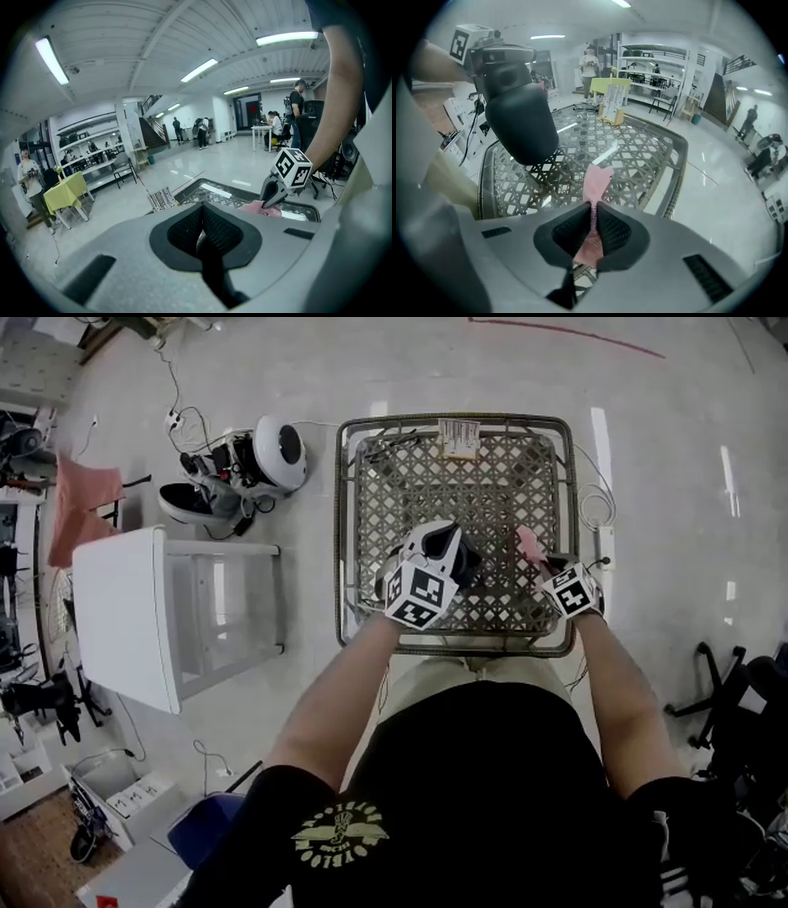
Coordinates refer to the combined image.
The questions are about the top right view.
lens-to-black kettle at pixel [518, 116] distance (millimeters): 132
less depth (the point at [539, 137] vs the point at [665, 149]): point at [539, 137]
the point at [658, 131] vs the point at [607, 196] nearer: point at [607, 196]
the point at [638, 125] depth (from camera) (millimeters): 335
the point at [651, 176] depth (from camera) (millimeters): 186
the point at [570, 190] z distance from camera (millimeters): 177
